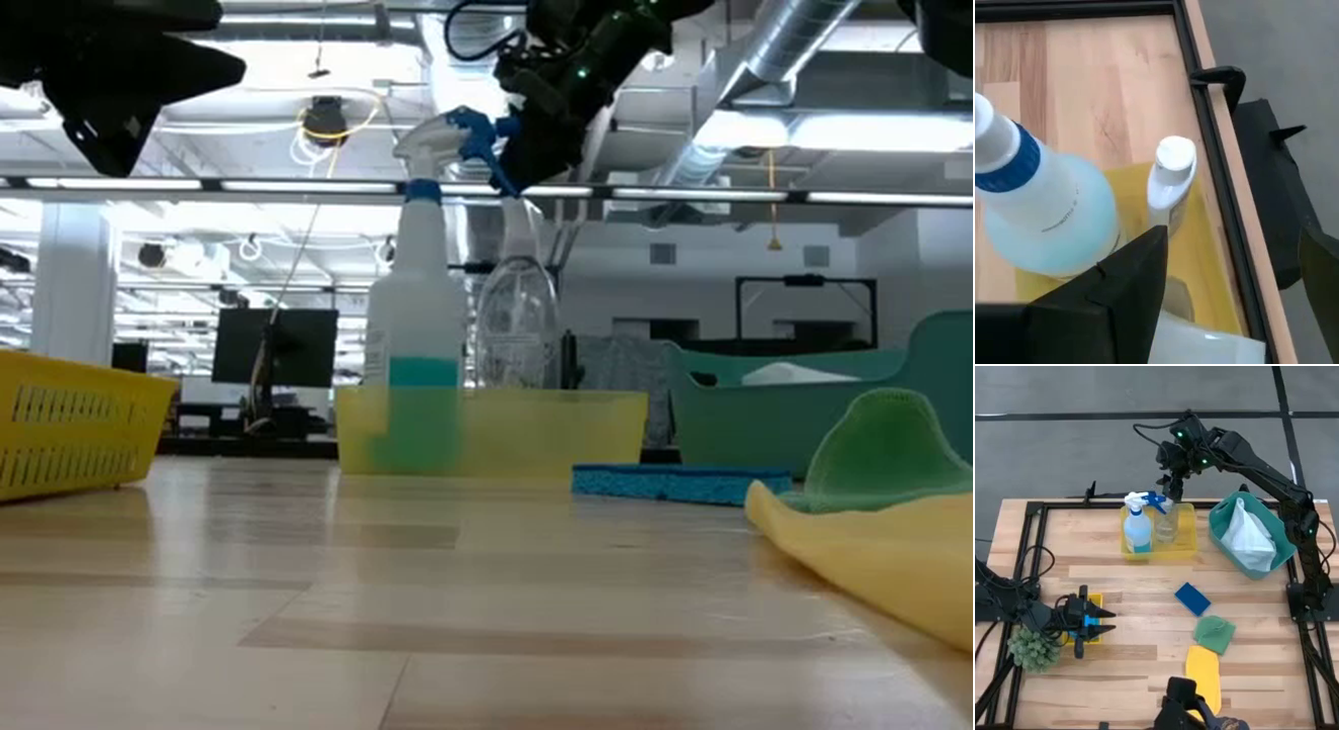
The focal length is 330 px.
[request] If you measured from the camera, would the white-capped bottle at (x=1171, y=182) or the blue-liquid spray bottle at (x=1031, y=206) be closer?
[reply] The blue-liquid spray bottle
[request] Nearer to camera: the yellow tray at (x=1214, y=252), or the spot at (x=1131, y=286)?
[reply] The spot at (x=1131, y=286)
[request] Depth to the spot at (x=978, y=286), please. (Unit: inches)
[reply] Approx. 14.5 inches
